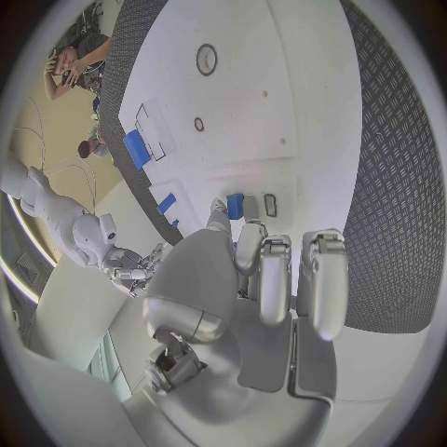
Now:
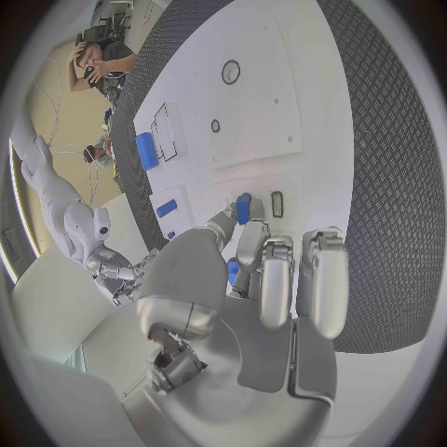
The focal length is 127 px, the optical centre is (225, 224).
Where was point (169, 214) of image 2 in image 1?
[170, 207]
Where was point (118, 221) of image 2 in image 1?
[124, 205]
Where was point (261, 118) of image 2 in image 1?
[248, 116]
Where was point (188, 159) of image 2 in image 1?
[178, 156]
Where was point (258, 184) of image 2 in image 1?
[250, 185]
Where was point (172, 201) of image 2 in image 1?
[171, 195]
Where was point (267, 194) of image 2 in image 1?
[260, 195]
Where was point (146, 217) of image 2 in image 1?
[149, 203]
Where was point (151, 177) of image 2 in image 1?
[146, 170]
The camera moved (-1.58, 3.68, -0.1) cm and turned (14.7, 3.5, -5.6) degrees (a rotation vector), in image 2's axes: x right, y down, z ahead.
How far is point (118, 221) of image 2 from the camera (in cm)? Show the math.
In image 1: (124, 205)
Lens distortion: too large to triangulate
Depth ~ 97.6 cm
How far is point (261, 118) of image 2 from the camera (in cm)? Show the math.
In image 1: (248, 116)
Lens distortion: too large to triangulate
Depth ~ 9.9 cm
